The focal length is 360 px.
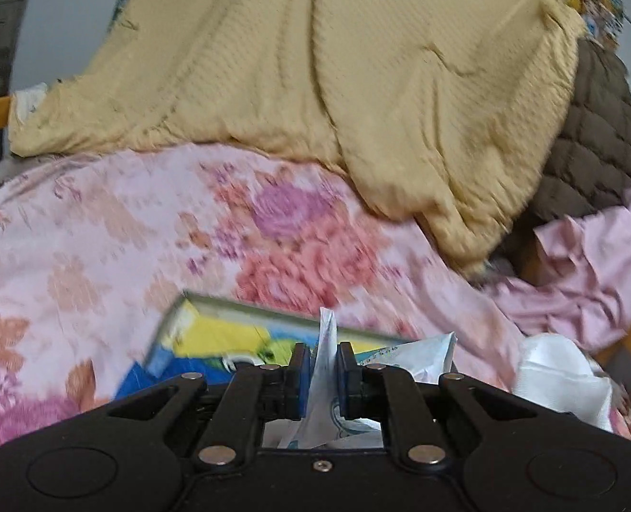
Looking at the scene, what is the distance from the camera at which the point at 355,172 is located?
0.651 metres

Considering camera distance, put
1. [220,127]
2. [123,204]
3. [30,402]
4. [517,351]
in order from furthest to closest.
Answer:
1. [220,127]
2. [123,204]
3. [517,351]
4. [30,402]

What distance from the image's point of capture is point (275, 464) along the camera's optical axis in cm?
5.7

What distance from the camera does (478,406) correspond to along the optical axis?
74mm

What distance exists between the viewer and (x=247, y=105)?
0.662 meters

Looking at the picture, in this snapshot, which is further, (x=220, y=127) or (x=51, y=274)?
(x=220, y=127)

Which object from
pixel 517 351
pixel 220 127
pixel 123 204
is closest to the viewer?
pixel 517 351

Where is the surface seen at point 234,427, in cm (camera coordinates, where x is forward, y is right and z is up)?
(6.9, -1.7, -3.6)

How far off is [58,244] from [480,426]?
444 millimetres

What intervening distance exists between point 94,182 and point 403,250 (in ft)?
1.713

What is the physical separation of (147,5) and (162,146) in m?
0.545

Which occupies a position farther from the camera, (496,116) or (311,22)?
(311,22)

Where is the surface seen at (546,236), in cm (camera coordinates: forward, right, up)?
(60.0, 45.6, 4.2)

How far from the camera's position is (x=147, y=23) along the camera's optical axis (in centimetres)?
73.9

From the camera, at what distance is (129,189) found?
516mm

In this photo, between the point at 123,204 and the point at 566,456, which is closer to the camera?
the point at 566,456

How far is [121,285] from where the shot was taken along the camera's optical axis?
1.271ft

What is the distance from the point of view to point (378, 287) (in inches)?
21.34

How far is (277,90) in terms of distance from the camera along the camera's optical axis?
2.285 ft

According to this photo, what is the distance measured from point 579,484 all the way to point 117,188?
605 millimetres

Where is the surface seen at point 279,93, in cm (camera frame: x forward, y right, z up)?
(69.5, -7.6, 34.2)

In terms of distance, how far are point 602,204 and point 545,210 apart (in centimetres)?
18.5

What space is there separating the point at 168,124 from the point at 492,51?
806 millimetres
